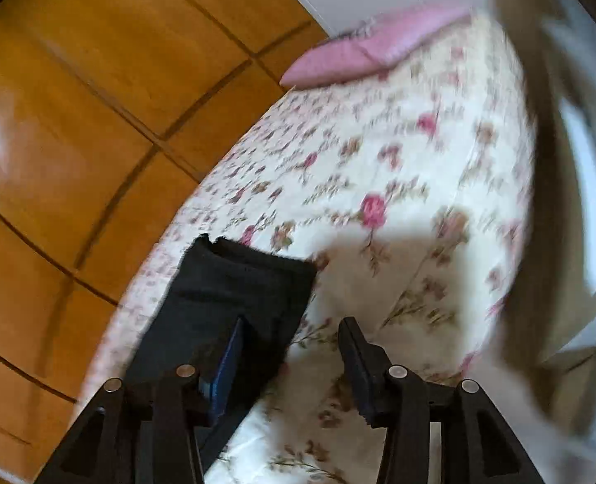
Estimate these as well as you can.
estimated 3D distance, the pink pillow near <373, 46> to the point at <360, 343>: 43.0 centimeters.
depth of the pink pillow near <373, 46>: 30.4 centimeters.
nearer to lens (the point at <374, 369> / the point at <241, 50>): The point at <374, 369>.
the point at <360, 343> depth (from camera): 8.8 centimeters.
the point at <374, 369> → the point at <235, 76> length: 74.3 centimeters.
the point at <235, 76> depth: 57.7 centimeters.
